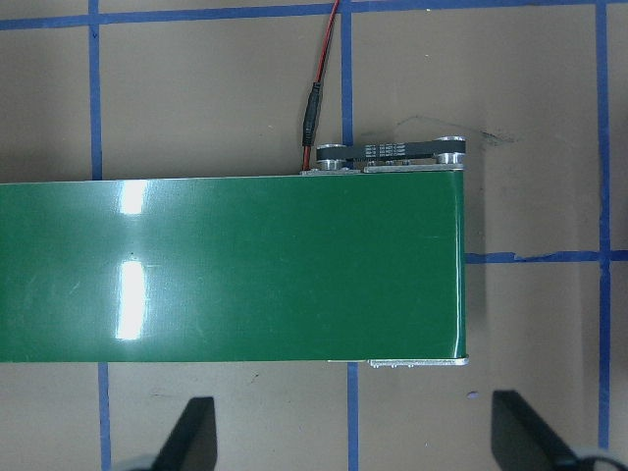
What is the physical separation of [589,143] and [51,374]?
0.557 metres

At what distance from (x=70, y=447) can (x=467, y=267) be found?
42.4 cm

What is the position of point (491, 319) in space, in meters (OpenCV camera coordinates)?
(0.161, 0.082, 0.426)

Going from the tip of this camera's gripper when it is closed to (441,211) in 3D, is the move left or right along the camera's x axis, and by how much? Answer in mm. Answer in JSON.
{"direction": "right", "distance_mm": 85}

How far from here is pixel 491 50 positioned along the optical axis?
41.8cm

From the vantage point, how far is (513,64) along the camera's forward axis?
16.45 inches

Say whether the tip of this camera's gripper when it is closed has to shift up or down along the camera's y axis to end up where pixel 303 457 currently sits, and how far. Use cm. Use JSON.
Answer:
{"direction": "down", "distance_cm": 15.7}

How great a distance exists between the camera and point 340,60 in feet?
1.388

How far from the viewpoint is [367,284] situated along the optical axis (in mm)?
364

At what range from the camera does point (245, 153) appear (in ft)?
1.405

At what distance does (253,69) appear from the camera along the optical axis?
426 millimetres

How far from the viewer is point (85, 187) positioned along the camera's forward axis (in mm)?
369

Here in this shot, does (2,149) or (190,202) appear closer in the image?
(190,202)

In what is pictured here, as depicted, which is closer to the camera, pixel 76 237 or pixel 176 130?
pixel 76 237

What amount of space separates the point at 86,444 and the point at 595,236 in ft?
1.725

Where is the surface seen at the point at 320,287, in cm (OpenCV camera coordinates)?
(0.0, 4.5, 36.5)

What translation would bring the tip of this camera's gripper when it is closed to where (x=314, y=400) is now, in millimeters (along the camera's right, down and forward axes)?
(-16, 101, 274)

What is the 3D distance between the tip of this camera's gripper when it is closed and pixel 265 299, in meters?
0.215

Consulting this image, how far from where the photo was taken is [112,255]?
0.370 metres

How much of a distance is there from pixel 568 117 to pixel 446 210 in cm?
16.8

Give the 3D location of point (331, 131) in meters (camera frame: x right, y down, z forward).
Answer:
(0.010, -0.094, 0.425)

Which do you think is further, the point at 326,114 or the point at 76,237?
the point at 326,114

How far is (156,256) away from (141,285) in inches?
1.04

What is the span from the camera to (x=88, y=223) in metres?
0.370
